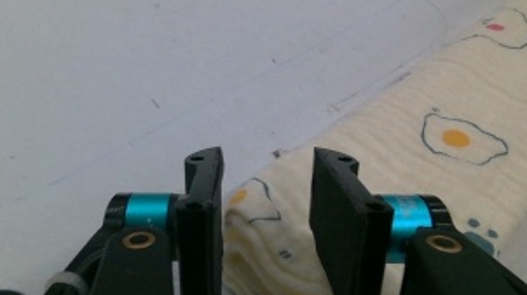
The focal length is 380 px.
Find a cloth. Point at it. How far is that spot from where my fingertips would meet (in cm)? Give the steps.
Where the fingertips would meet: pixel (262, 187), depth ≈ 11.4 cm
Cloth: pixel (465, 137), depth ≈ 14.3 cm
Forward = object depth - fingertip depth = 14.3 - 11.4 = 2.9 cm
Right of the fingertips ≈ 7.9 cm
Down from the fingertips ≈ -1.7 cm
Total distance = √(forward² + right² + down²) = √(2.9² + 7.9² + (-1.7)²) = 8.6 cm
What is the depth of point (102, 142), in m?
0.15
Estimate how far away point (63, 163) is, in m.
0.14
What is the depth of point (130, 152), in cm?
15.0
